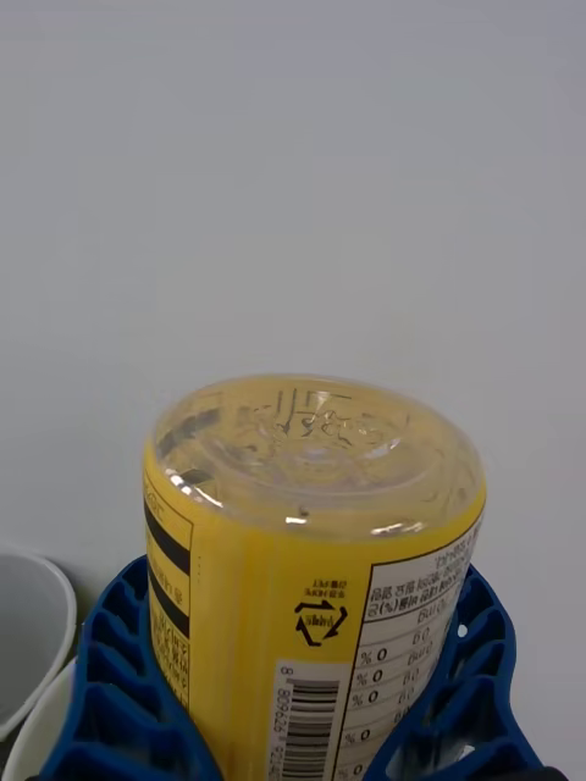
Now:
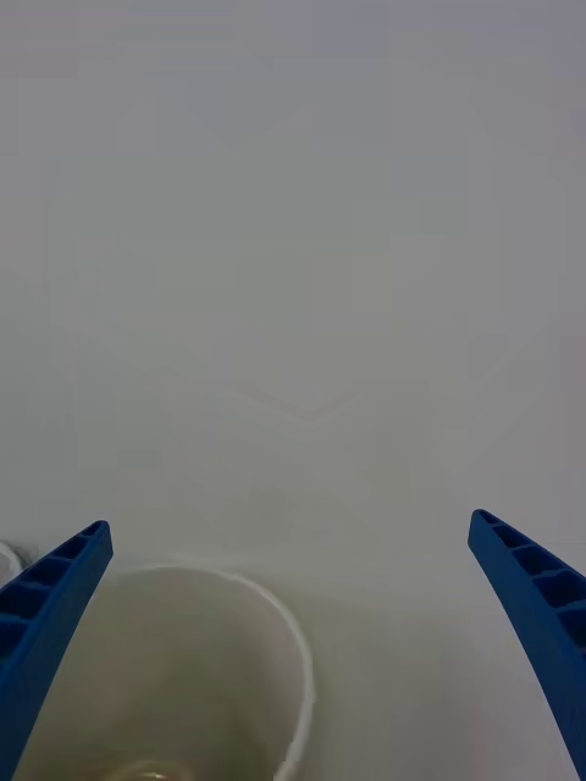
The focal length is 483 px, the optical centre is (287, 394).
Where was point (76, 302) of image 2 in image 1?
[126, 345]
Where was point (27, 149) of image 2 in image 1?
[79, 186]
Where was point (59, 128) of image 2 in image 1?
[113, 167]
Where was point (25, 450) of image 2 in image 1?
[70, 478]
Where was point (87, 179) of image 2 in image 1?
[141, 224]
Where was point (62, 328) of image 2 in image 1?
[111, 370]
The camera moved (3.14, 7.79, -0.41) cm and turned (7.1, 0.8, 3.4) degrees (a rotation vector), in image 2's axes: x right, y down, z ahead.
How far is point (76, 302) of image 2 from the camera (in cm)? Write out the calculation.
Same point in image 1: (126, 345)
Lens distortion: small
With the camera's turn undone = (126, 345) rotated by (-7.1, -0.8, -3.4) degrees = (118, 415)
Parallax in y = 415 - 302 = 113 px
Pixels from centre = 415 - 394 = 21 px
Depth = (focal length · move down - pixels from centre · move ahead) / parallax = (483 · 7.79 - 21 · (-0.41)) / 113 = (3762.57 - (-8.61)) / 113 = 3771.18 / 113 = 33.4 cm
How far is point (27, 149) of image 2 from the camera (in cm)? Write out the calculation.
Same point in image 1: (79, 186)
Lens distortion: small
With the camera's turn undone = (79, 186) rotated by (-7.1, -0.8, -3.4) degrees = (70, 265)
Parallax in y = 265 - 149 = 116 px
Pixels from centre = 265 - 394 = -129 px
Depth = (focal length · move down - pixels from centre · move ahead) / parallax = (483 · 7.79 - (-129) · (-0.41)) / 116 = (3762.57 - 52.89) / 116 = 3709.68 / 116 = 32.0 cm
